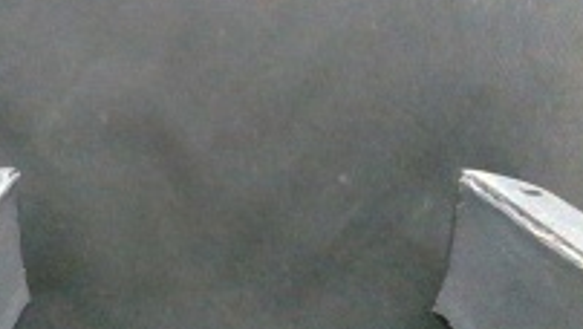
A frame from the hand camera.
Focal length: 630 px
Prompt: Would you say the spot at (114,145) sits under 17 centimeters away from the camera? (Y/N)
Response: Y.

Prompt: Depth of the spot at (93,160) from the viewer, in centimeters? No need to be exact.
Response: 13 centimeters.

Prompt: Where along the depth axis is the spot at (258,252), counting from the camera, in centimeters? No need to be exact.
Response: 12 centimeters.

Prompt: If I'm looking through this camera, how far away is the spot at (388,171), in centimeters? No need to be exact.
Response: 13 centimeters.

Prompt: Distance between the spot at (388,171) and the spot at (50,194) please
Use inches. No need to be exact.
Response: 3 inches.

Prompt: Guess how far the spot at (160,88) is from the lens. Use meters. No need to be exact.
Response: 0.14 meters.

